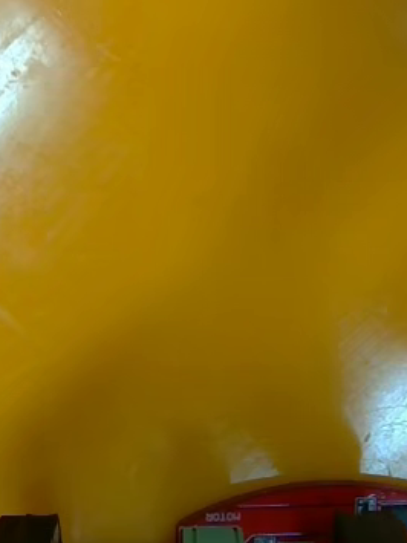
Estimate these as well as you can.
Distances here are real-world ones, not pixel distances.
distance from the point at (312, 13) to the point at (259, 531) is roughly 9 cm
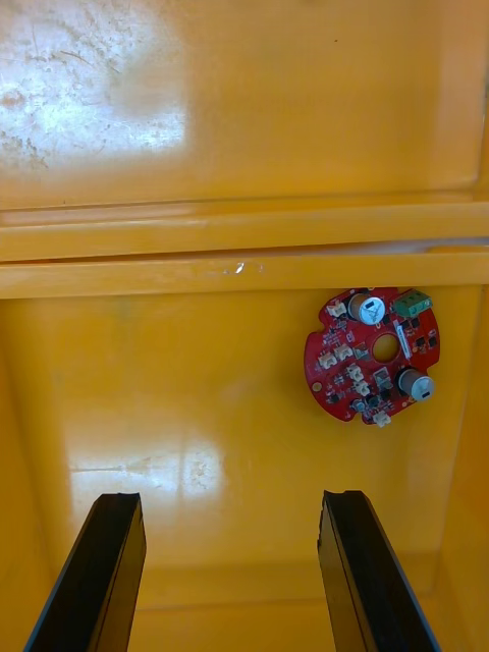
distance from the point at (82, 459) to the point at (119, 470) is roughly 3 cm
